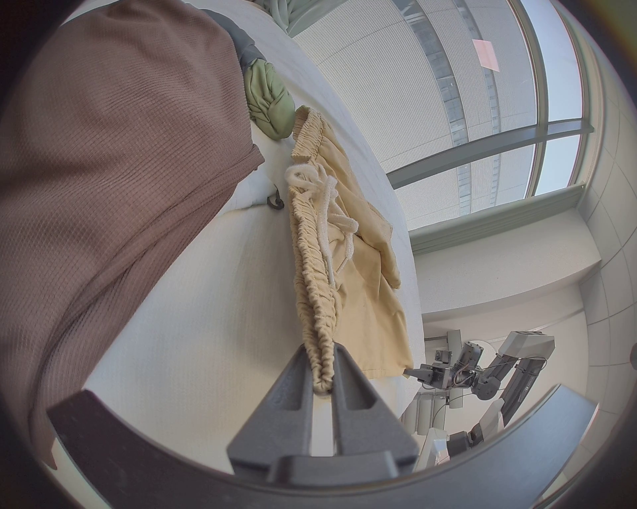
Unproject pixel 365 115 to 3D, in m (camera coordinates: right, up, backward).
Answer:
(0.338, 0.969, -0.970)

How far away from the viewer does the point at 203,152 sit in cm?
9.5

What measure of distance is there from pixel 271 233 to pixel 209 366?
0.422ft

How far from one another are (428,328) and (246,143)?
2736 mm

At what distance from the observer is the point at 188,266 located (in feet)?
0.33

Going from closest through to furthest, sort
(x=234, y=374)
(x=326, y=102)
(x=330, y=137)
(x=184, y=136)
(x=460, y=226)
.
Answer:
(x=184, y=136), (x=234, y=374), (x=330, y=137), (x=326, y=102), (x=460, y=226)

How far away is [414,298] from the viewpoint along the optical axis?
0.86 meters

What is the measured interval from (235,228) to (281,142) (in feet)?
0.55

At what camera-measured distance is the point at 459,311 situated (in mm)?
1630

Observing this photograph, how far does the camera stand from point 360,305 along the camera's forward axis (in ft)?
0.87

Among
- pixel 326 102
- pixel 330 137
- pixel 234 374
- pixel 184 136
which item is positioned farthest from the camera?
pixel 326 102

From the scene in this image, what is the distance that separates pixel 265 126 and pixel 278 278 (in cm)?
20.0

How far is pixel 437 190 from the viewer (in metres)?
1.41

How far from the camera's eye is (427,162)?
46.63 inches

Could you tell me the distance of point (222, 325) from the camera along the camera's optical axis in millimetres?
110

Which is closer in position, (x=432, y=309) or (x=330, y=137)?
(x=330, y=137)

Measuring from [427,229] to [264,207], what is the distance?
1970mm

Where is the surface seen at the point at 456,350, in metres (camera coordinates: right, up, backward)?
(1.700, -1.174, -1.558)

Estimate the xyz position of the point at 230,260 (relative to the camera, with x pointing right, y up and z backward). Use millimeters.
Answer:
(-69, -5, -128)

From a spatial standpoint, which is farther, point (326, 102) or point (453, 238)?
point (453, 238)

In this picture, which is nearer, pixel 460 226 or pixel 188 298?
pixel 188 298

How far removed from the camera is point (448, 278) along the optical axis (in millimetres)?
1705

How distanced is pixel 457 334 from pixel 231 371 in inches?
100.05
